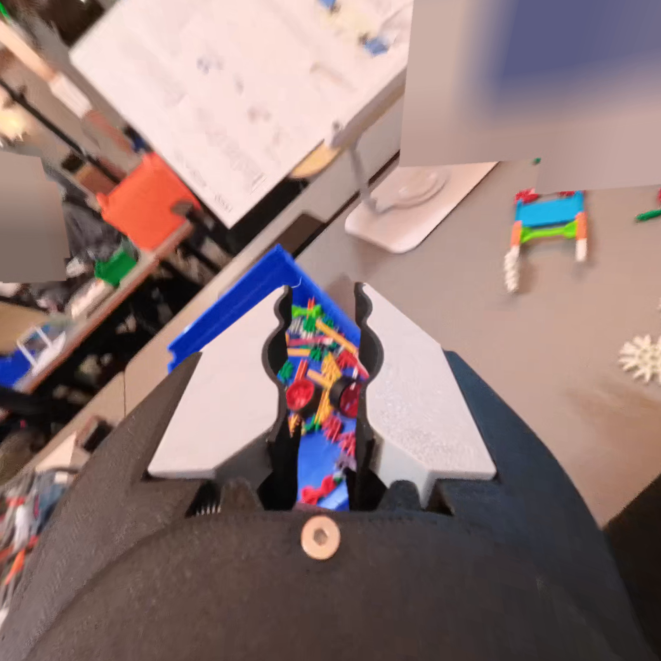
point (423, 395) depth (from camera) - 8 centimetres
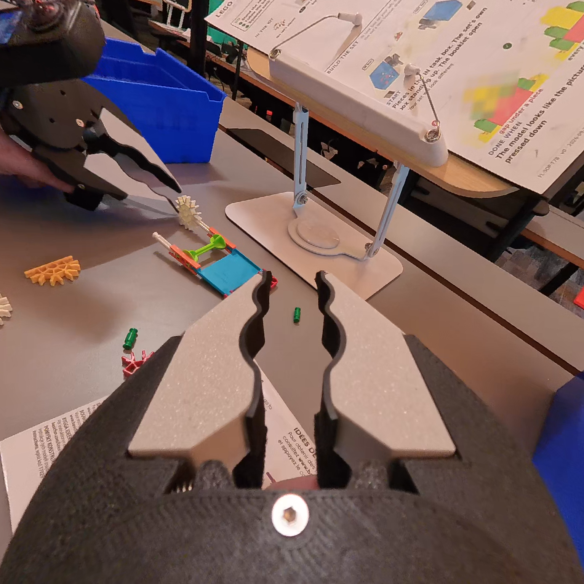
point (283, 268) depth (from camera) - 36 centimetres
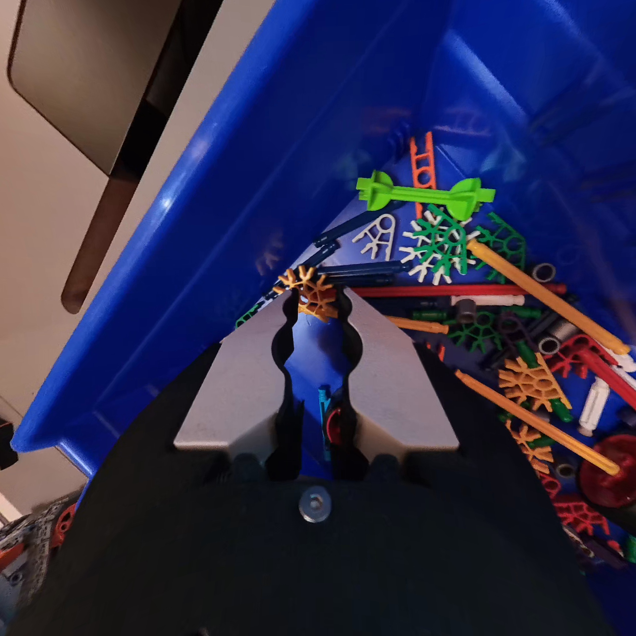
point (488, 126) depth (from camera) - 9 centimetres
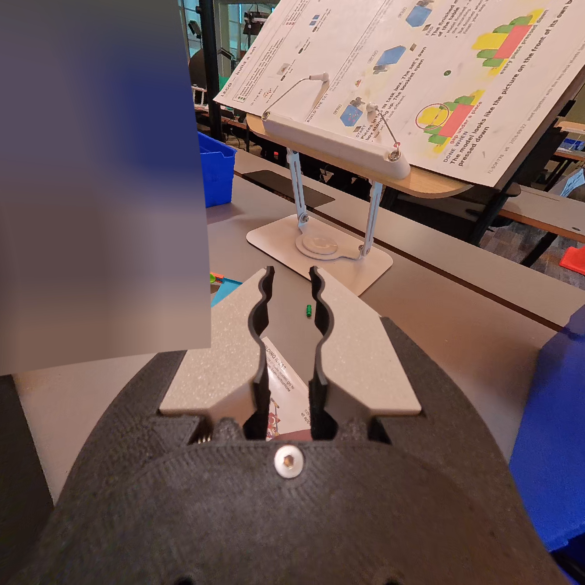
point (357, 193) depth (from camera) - 217 centimetres
